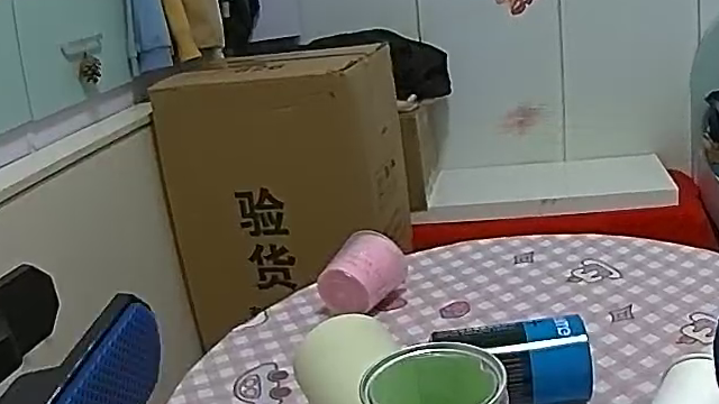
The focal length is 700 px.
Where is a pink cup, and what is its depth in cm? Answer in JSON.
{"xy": [361, 273], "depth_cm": 61.5}
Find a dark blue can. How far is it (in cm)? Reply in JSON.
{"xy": [525, 359], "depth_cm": 43.9}
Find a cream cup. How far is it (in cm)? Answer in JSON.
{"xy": [335, 375], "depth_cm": 42.7}
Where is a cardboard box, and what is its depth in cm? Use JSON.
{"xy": [289, 174], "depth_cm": 130.1}
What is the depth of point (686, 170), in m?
1.93
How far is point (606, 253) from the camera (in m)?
0.69
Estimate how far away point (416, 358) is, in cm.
32.5
